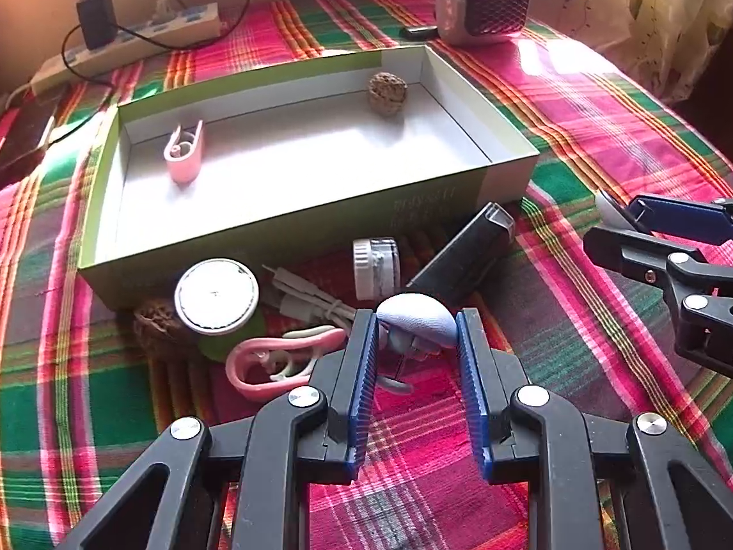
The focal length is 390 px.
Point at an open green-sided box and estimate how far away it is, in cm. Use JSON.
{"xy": [313, 227], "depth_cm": 17.2}
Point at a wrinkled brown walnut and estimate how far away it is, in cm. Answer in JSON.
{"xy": [388, 93], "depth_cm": 25.8}
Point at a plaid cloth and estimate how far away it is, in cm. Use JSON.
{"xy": [607, 119], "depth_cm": 32.0}
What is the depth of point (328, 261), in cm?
18.7
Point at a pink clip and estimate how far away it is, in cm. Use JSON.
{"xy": [183, 152], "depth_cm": 22.0}
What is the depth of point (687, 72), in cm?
66.3
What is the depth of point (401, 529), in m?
0.111
